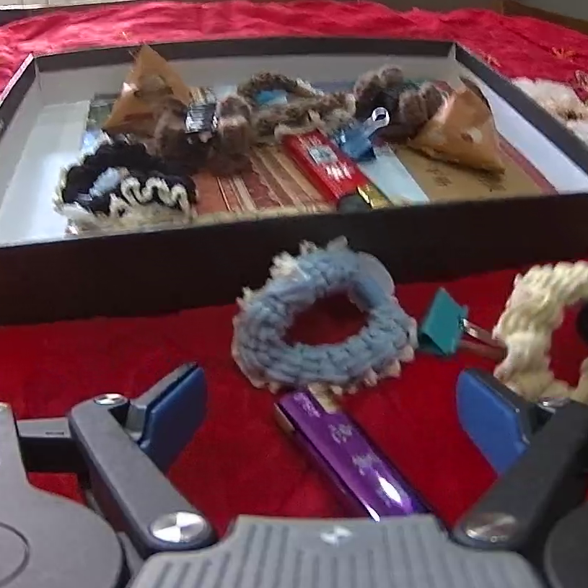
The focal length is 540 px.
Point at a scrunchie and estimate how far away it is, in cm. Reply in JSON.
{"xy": [301, 281], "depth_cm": 17.6}
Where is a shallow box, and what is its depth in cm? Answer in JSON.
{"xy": [1, 255], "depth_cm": 16.5}
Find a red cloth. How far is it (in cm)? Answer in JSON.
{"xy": [237, 464], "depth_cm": 15.7}
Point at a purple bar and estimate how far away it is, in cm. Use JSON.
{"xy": [369, 483], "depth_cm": 14.6}
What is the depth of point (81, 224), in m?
0.208
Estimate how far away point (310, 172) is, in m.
0.270
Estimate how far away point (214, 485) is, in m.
0.150
